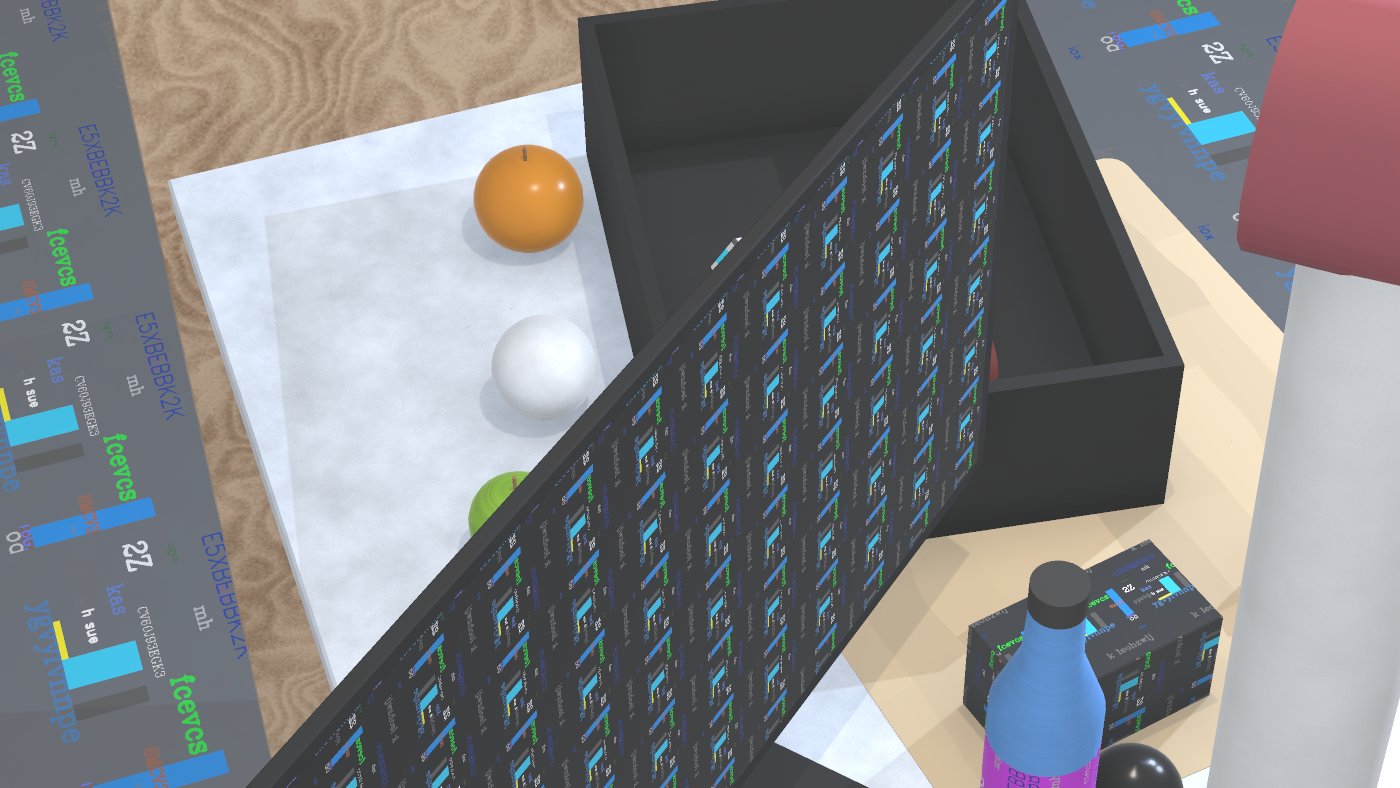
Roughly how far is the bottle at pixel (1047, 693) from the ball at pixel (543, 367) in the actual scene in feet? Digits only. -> 1.5
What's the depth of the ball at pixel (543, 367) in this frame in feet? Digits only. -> 5.6
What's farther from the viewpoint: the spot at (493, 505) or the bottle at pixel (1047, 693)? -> spot at (493, 505)
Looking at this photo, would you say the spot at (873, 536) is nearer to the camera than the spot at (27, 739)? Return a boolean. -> True
